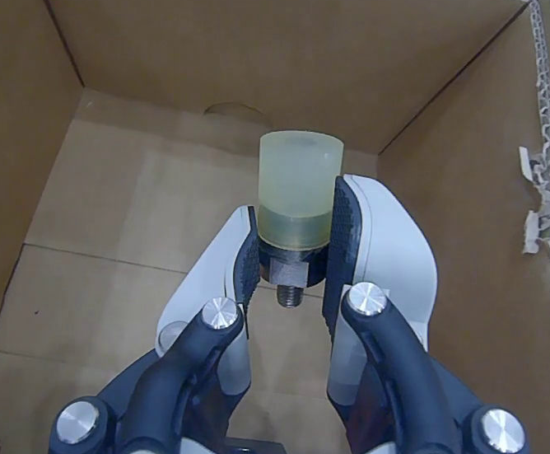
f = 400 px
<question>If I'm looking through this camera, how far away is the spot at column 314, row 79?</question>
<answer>0.223 metres</answer>
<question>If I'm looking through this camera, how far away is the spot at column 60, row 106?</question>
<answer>0.243 metres</answer>
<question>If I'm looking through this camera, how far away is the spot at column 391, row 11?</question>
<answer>0.166 metres</answer>
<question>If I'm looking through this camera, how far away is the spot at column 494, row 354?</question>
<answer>0.157 metres</answer>
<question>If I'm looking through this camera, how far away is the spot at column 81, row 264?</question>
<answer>0.246 metres</answer>
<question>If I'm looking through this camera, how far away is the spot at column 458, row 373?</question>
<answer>0.176 metres</answer>
